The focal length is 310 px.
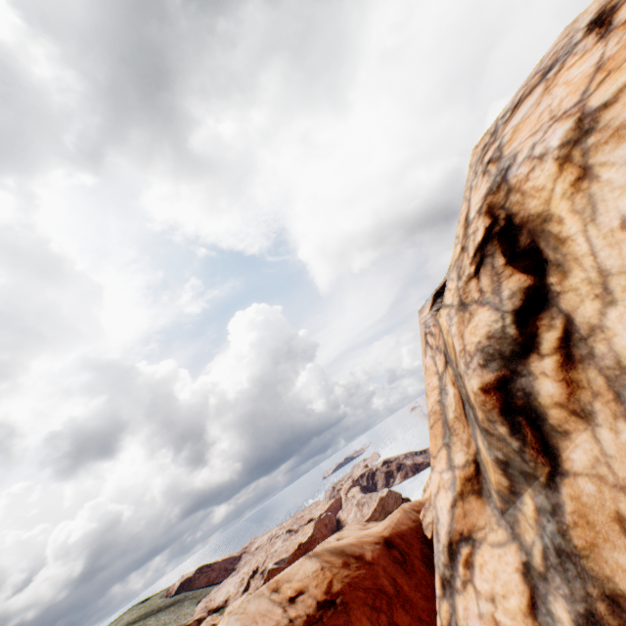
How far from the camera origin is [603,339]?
341cm

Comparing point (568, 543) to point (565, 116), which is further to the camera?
point (565, 116)

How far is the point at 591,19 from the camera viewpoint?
14.4 feet

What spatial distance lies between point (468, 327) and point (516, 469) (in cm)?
209

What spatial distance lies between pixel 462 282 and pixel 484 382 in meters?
1.88

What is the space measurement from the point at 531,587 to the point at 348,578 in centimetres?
784

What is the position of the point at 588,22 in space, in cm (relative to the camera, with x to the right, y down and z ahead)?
(389, -409, 442)

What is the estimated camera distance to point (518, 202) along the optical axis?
470 centimetres

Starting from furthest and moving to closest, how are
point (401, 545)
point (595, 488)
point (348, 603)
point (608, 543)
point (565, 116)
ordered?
1. point (401, 545)
2. point (348, 603)
3. point (565, 116)
4. point (595, 488)
5. point (608, 543)

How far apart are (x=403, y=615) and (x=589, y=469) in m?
8.96

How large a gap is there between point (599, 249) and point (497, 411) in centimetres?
233

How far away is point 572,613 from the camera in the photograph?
3.28m

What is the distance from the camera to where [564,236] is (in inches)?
153

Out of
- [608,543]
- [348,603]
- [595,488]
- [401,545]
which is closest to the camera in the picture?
[608,543]

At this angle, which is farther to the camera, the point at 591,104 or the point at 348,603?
the point at 348,603

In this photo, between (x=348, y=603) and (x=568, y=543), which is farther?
(x=348, y=603)

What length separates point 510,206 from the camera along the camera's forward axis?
4895 millimetres

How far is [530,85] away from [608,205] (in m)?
3.31

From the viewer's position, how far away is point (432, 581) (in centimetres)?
1053

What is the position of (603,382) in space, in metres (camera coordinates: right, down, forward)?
(3.15, 0.76, 3.40)

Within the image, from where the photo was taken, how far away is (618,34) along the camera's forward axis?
12.3 feet

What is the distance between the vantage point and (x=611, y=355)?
3328mm

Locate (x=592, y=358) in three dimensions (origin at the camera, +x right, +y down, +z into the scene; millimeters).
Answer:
(3133, 510, 3512)
